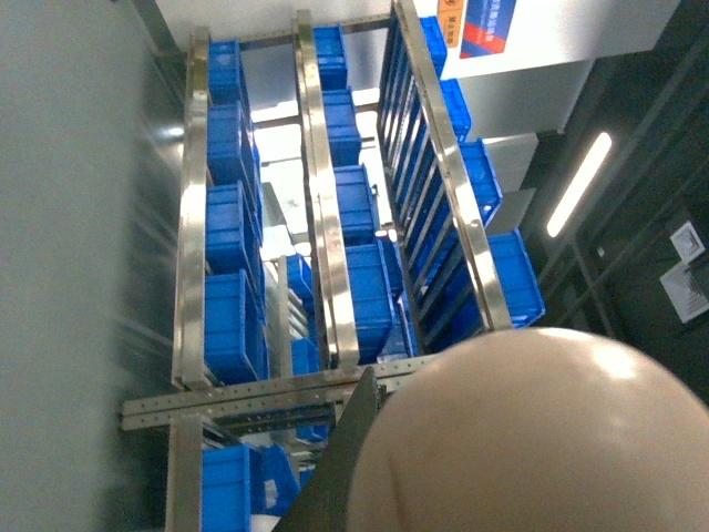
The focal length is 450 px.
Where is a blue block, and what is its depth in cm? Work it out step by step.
Location: (358, 213)
Endpoints: (340, 207), (375, 202)
Apparent size = sqrt((375 - 340)**2 + (207 - 202)**2) = 35 px
Real size ~ 14.8 cm
Depth = focal length * real size / apparent size = 450 * 14.8 / 35 = 190.3 cm
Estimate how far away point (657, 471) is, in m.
0.067
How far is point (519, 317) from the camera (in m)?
1.654
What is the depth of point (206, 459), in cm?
148.1
